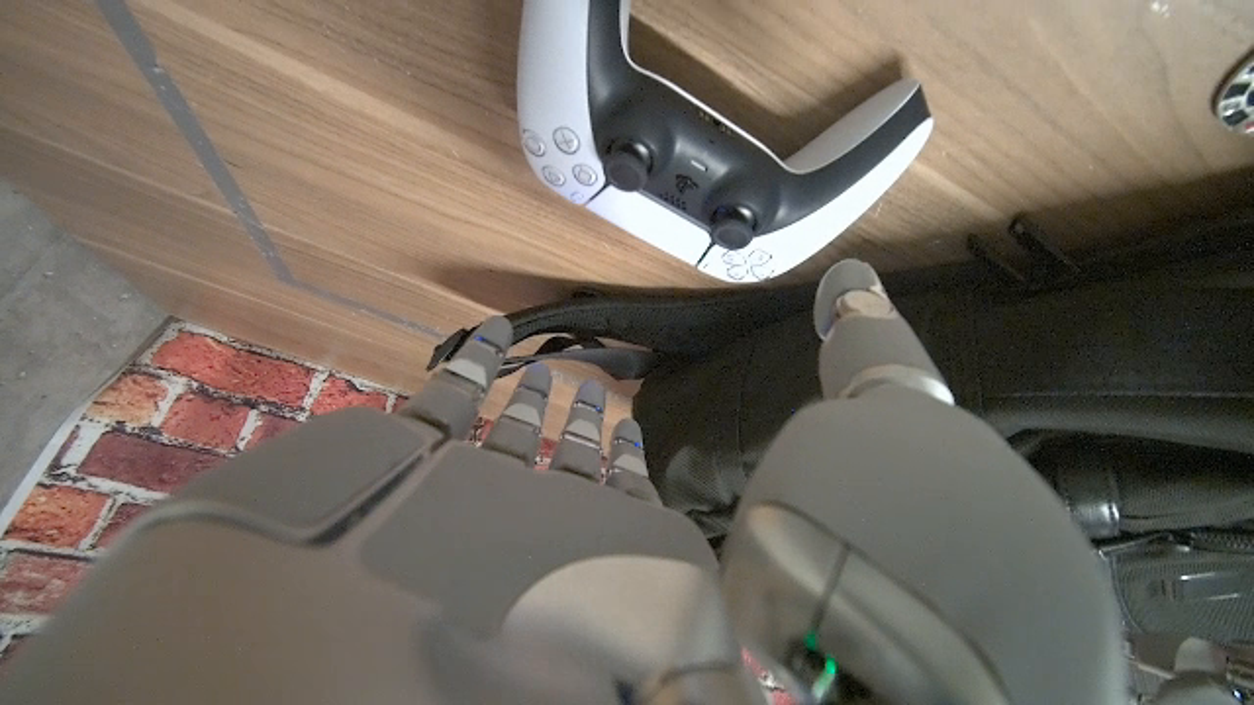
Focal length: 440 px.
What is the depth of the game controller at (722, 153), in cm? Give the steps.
Physical size ≈ 14.6 cm
Edges: (517, 96), (877, 197)
Size in pixels = √((877 − 517)² + (197 − 96)²) = 374 px
Depth = focal length × physical size / size in pixels = 440 × 14.6 / 374 = 17.2 cm
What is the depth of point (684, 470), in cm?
29.1
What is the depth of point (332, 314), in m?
0.48
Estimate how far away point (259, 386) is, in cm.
62.0
